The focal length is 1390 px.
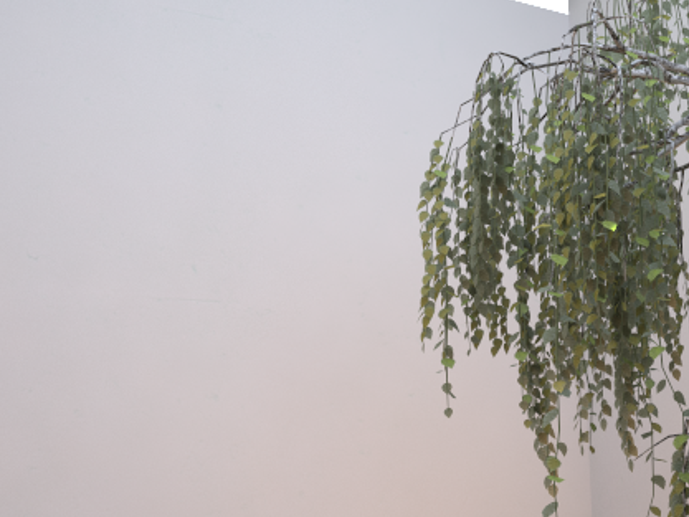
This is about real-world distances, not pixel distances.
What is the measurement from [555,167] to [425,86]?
2.55 m

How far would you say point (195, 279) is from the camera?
175 inches

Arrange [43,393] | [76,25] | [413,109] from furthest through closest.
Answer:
[413,109]
[76,25]
[43,393]

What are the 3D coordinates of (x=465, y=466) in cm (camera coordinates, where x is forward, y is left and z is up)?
(468, -37, -67)

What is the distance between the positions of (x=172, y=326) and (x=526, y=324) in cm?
188

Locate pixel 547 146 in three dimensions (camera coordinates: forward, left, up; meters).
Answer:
(2.73, -0.36, 0.22)

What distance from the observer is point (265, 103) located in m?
4.69

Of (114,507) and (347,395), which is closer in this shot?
(114,507)

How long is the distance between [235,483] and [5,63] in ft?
4.25

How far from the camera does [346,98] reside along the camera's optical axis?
15.8ft

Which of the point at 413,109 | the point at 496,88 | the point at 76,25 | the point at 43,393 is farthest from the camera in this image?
the point at 413,109

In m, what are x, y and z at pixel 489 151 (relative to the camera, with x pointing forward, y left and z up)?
(2.54, -0.23, 0.19)

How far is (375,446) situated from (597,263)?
2.33m

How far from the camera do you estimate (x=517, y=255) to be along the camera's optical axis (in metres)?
2.58

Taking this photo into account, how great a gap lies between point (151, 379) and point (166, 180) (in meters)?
0.58

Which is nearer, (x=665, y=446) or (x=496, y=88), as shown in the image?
(x=496, y=88)

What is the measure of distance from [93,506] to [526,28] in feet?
7.13

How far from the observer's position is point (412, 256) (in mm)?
4777

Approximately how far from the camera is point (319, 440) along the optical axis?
14.7 ft

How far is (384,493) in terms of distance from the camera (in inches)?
179

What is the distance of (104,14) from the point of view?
4.54 meters

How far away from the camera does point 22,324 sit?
4226mm

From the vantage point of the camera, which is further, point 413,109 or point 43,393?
point 413,109
